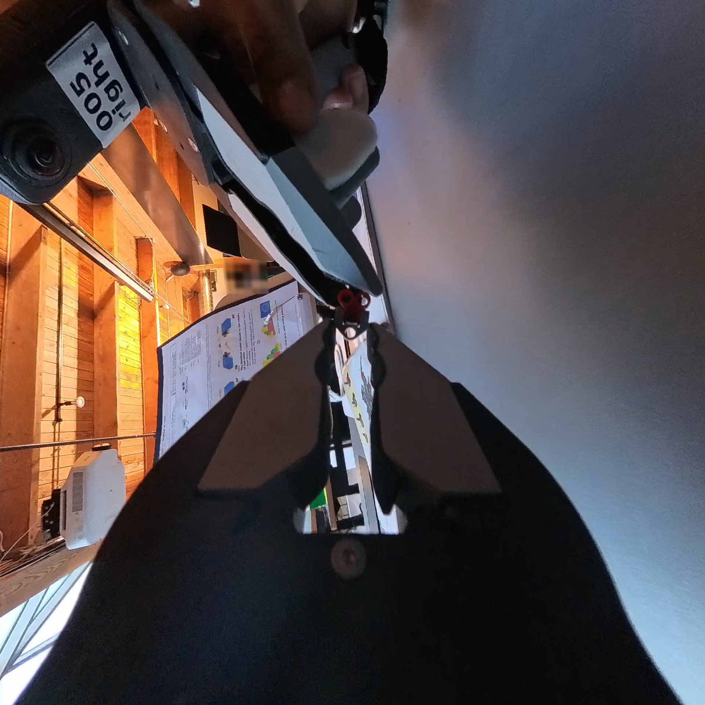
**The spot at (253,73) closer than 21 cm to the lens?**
yes

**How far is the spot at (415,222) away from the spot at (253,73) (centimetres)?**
12.3 cm

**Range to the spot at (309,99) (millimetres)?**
120 mm

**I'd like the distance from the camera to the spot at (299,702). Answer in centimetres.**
3.7 cm

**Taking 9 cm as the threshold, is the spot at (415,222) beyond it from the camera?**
yes

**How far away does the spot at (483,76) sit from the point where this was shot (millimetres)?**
127 mm

